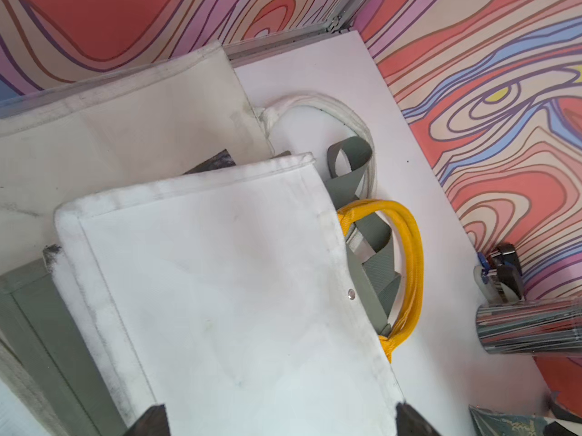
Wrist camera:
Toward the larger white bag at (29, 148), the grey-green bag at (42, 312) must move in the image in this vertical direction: up.
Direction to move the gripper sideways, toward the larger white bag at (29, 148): left.
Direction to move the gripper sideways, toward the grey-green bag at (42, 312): left.
